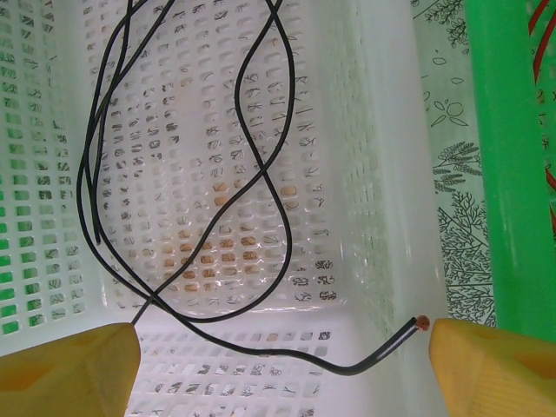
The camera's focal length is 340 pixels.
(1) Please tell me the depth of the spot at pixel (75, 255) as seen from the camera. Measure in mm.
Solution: The estimated depth of the spot at pixel (75, 255) from the camera is 246 mm.
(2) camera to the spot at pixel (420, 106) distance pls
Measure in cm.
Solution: The spot at pixel (420, 106) lies at roughly 9.6 cm from the camera.
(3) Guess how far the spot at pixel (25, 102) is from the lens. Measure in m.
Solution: In camera coordinates, the spot at pixel (25, 102) has a depth of 0.232 m.
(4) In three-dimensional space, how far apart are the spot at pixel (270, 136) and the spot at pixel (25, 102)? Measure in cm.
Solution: Straight-line distance, the spot at pixel (270, 136) to the spot at pixel (25, 102): 17.3 cm.
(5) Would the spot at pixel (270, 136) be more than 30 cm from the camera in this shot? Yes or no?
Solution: no
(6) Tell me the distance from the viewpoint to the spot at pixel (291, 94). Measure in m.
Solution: Measured from the camera, the spot at pixel (291, 94) is 0.207 m away.
